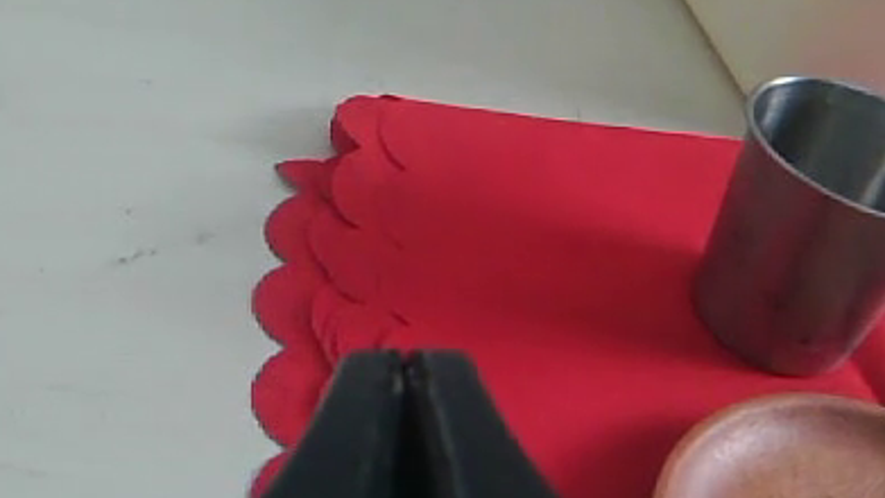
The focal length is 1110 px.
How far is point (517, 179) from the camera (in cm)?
42.6
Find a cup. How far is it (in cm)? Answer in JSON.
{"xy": [831, 220], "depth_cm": 33.0}
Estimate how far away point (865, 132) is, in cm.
37.5
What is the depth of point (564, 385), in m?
0.345
